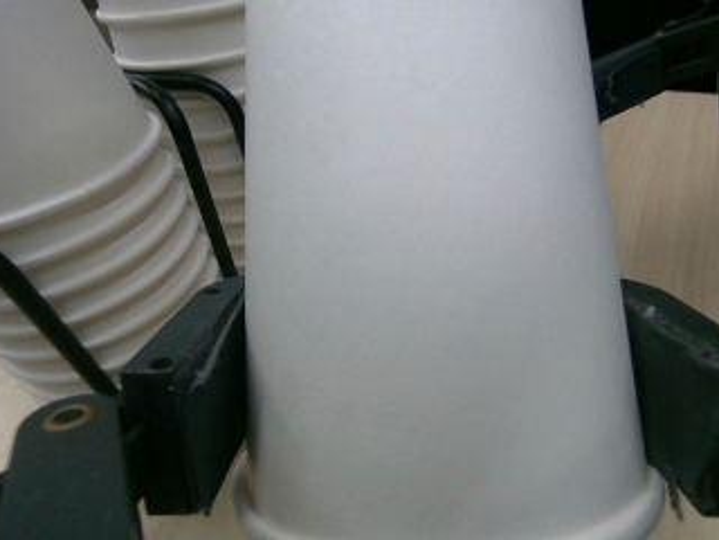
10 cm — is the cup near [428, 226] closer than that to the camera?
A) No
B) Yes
B
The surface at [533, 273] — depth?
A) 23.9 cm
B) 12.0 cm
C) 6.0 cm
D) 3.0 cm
C
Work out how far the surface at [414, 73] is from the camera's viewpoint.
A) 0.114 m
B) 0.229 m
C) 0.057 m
C
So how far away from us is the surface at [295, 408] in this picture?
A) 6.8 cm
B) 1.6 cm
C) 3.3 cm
A
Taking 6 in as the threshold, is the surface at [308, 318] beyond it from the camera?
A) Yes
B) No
B
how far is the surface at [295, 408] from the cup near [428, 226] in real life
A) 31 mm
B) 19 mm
A
